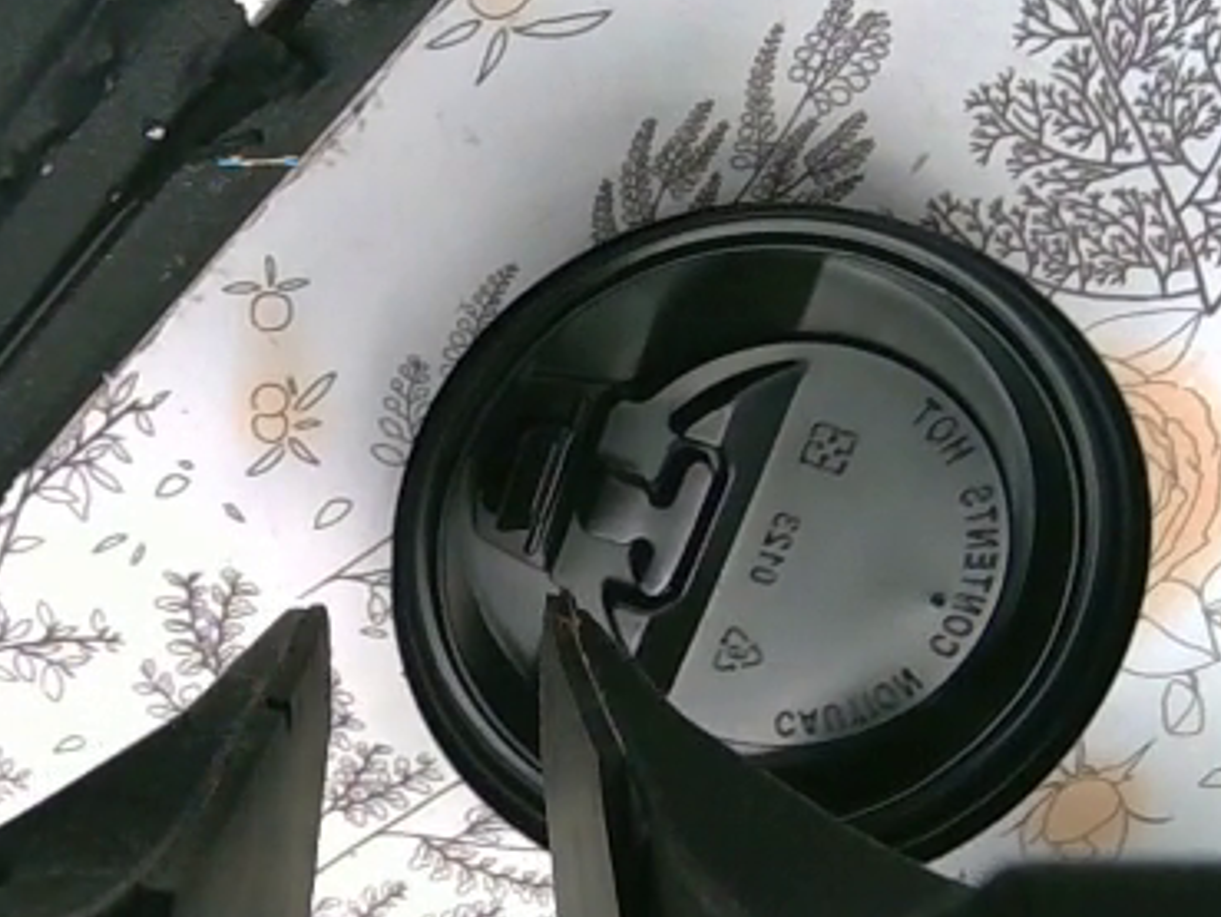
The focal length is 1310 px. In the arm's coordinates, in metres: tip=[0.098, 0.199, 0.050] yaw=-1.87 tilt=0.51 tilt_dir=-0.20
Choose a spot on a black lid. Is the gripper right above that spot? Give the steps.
Black lid: pixel (822, 458)
Going straight down, the gripper lands at: (442, 562)
Gap right in the picture ≈ 0.049 m
Gap up in the picture ≈ 0.011 m
Picture right, in the arm's axes = (cos(yaw), sin(yaw)) = (cos(-1.87), sin(-1.87)) = (-0.295, -0.956)
Picture up, in the arm's axes = (-sin(yaw), cos(yaw)) = (0.956, -0.295)
Move = gap right * picture right + gap up * picture up = 0.049 * (-0.295, -0.956) + 0.011 * (0.956, -0.295) = (-0.004, -0.050) m
Target = tip + move = (0.098, 0.199) + (-0.004, -0.050) = (0.094, 0.149) m
Distance to move = sqrt((-0.004)^2 + (-0.050)^2) = 0.050 m
Lined up (within 0.02 m)? 0.050 >= 0.02, so no
